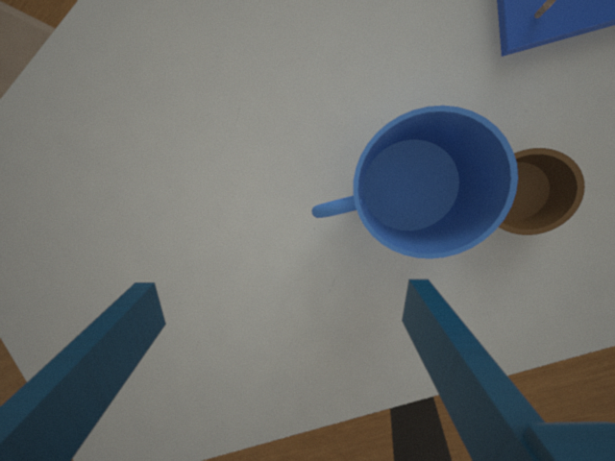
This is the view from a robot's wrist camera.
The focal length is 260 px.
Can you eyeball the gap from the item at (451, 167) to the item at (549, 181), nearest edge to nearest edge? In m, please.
0.006
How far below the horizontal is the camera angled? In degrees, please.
73
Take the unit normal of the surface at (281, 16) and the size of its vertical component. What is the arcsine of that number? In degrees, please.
90
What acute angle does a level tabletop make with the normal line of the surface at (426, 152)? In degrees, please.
90
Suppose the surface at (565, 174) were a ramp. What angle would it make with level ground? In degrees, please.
83
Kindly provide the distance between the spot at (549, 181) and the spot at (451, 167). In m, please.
0.071
